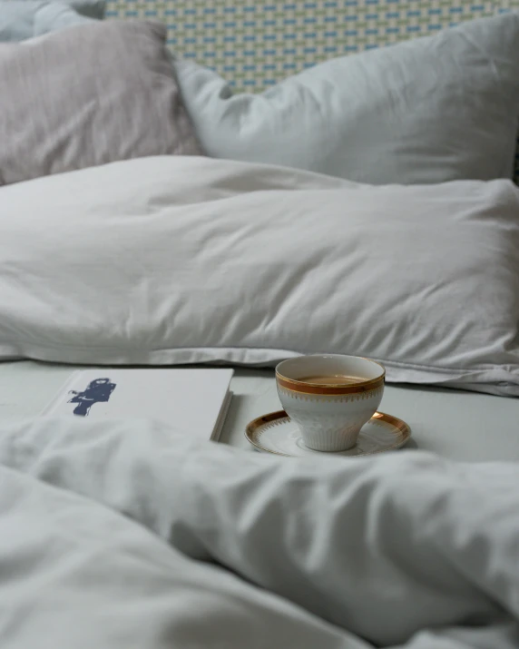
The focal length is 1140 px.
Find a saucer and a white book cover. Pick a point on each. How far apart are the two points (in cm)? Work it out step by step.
Saucer: pixel (294, 445), depth ≈ 98.3 cm
White book cover: pixel (149, 398), depth ≈ 107.8 cm
Offset across the image ≈ 13.9 cm
Depth offset = 107.8 - 98.3 = 9.5 cm
Distance = √(offset across the image² + depth offset²) = √(13.9² + 9.5²) = 16.8 cm
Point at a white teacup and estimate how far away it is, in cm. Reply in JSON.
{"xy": [330, 397], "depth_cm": 93.6}
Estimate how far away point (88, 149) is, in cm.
142.3
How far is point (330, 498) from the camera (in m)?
0.668
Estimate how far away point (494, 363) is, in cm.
109.9
